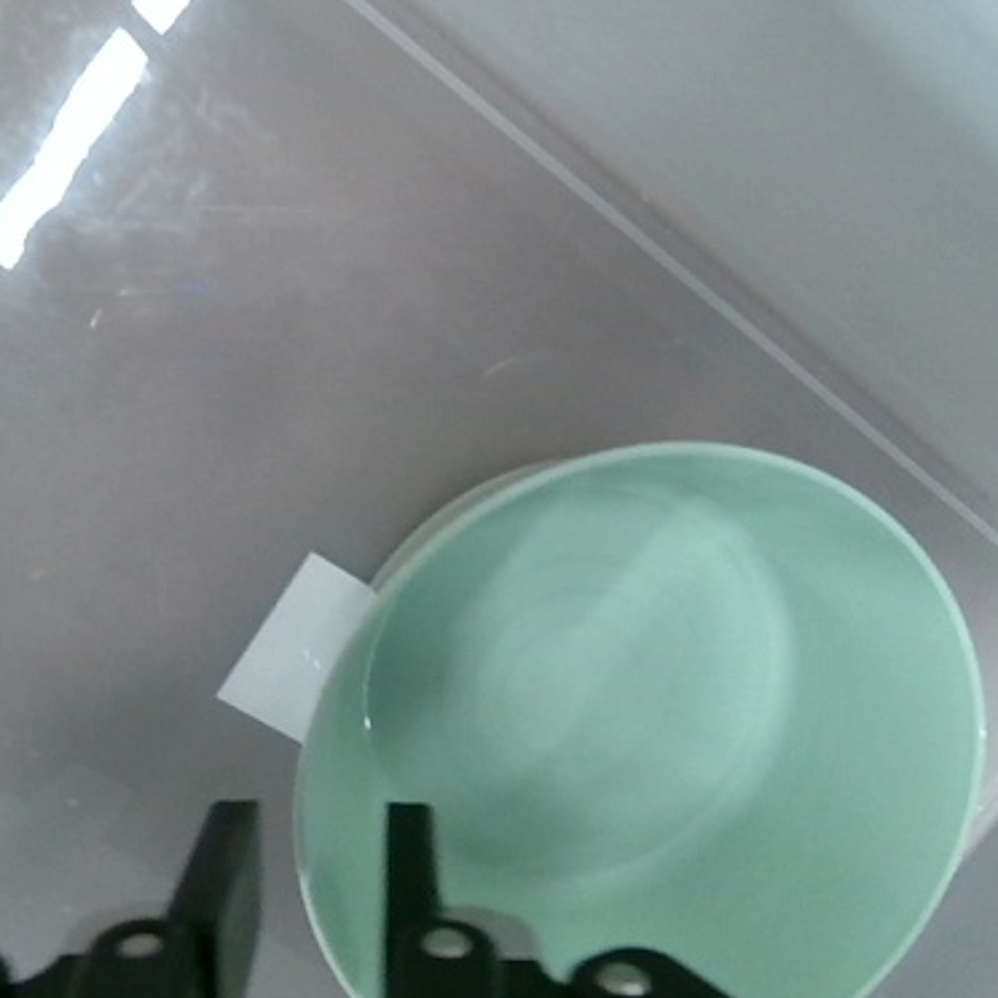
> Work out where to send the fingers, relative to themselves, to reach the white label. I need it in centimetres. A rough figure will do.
1 cm to the left, then 2 cm up, then 4 cm forward.
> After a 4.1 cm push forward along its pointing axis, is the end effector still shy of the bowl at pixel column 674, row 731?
Yes.
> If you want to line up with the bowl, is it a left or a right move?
Right.
